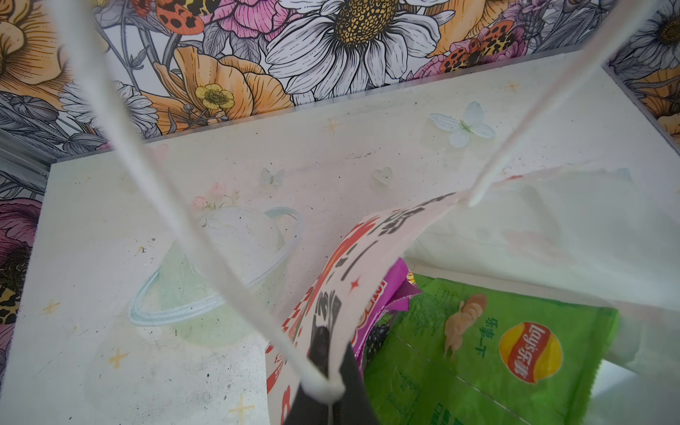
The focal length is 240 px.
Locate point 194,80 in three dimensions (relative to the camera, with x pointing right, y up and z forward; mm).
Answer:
(-228, 195, 400)

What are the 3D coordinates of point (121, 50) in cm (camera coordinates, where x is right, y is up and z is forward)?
(-29.6, 20.4, 33.7)

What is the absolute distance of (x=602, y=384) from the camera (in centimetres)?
14.4

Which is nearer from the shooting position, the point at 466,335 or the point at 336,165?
the point at 466,335

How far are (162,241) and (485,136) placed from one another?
0.585 meters

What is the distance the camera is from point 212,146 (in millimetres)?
448

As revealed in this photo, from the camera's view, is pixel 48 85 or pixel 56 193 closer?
pixel 48 85

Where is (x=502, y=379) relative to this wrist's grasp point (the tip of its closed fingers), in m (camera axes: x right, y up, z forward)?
(0.124, -0.067, 0.079)

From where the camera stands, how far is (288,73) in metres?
0.431

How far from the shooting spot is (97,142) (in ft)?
1.513

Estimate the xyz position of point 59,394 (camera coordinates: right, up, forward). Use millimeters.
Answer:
(-357, -234, 314)

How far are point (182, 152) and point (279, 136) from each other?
181 millimetres

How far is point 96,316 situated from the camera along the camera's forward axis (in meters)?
0.347

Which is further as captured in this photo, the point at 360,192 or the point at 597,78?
the point at 597,78

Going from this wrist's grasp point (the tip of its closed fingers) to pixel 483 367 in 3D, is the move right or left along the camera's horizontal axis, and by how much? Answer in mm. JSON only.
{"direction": "right", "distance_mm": 120}

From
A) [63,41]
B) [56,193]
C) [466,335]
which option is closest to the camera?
[466,335]

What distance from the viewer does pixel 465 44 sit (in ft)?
1.553

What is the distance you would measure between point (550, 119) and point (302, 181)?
0.481 metres

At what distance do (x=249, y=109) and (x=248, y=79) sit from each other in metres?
0.066

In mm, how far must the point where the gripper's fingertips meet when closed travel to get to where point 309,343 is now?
39

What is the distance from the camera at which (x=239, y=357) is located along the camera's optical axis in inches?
12.79

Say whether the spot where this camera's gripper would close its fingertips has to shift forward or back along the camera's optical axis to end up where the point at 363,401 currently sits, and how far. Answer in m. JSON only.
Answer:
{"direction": "back", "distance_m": 0.033}

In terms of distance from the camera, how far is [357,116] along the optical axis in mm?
466

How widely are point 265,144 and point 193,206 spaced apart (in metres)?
0.160

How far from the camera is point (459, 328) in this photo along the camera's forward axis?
0.217 m

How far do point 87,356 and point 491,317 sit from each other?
49.9 cm

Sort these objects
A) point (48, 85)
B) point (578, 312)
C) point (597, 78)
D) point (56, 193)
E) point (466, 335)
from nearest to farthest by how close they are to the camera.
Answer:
point (578, 312)
point (466, 335)
point (48, 85)
point (56, 193)
point (597, 78)
